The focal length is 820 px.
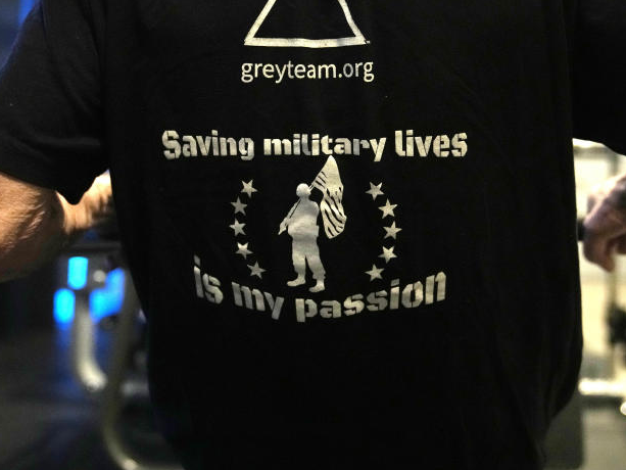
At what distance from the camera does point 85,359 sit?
107 inches

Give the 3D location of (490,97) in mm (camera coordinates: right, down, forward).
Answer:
(128, -99, 580)

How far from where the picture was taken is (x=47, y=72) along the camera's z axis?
0.62 metres

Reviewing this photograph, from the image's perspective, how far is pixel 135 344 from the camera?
2.75 metres

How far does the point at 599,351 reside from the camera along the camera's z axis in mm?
3481

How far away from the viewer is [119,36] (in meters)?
0.62

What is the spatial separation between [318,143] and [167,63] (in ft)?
0.41

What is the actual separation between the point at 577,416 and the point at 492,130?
1527 mm

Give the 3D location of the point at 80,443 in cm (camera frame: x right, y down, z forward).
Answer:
(-74, 66, 271)

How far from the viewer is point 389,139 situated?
580 mm

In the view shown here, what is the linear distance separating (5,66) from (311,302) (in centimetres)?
29

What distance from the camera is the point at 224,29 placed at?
0.59 m

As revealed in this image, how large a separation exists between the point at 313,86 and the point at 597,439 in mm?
2375

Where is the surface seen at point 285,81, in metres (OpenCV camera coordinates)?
(-0.02, -0.11, 0.59)

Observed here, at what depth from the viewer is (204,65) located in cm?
60

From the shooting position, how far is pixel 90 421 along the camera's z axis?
2.98 meters

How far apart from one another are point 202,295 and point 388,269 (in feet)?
0.49

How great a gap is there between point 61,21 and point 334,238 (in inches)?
10.3
